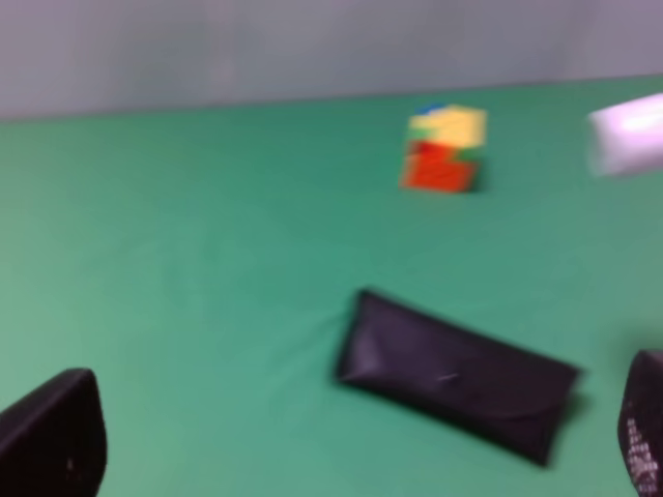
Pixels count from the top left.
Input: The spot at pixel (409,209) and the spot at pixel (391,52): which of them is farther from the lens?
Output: the spot at pixel (391,52)
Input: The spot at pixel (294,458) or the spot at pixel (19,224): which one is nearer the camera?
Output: the spot at pixel (294,458)
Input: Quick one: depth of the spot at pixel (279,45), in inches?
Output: 23.9 in
